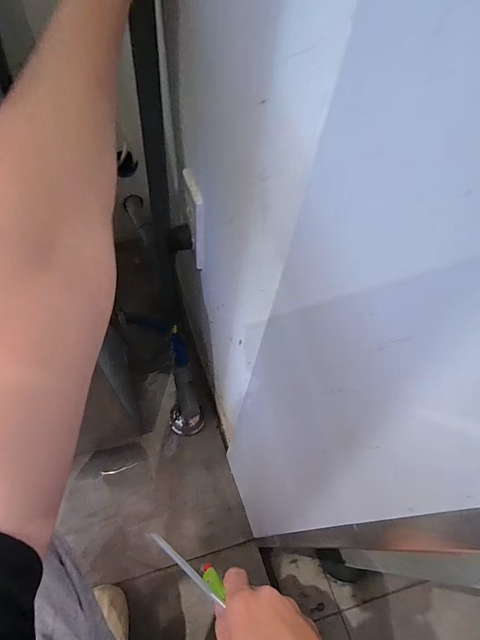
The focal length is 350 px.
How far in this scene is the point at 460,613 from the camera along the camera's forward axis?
2.046 ft

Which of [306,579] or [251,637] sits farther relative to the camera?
[306,579]

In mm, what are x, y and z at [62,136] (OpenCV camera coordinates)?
(-100, -97, 206)

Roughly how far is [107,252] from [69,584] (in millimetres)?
365

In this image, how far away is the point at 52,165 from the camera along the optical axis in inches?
7.67

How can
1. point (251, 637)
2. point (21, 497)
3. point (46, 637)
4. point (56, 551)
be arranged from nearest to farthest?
point (21, 497), point (251, 637), point (46, 637), point (56, 551)

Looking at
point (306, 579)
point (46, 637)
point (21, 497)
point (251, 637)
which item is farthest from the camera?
point (306, 579)

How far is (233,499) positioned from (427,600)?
1.358ft

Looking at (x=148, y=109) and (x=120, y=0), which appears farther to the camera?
(x=148, y=109)

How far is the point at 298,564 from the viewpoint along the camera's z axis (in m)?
0.65

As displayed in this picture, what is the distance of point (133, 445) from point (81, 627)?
1.399 feet

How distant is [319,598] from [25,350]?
0.76 meters

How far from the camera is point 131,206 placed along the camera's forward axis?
0.93 metres

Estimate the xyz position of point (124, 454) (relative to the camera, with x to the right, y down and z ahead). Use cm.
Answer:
(-26.5, 30.8, 71.3)

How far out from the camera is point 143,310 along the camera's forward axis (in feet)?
3.28

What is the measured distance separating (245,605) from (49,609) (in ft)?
0.67

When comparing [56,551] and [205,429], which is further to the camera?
[205,429]

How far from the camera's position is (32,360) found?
144 millimetres

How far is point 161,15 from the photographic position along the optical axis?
482 mm

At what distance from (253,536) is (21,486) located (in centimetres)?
66.5

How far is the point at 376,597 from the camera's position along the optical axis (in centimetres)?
62.3

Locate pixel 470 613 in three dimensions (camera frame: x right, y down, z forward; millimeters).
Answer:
(437, 568, 627)

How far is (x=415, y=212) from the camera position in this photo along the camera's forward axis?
2.198 feet
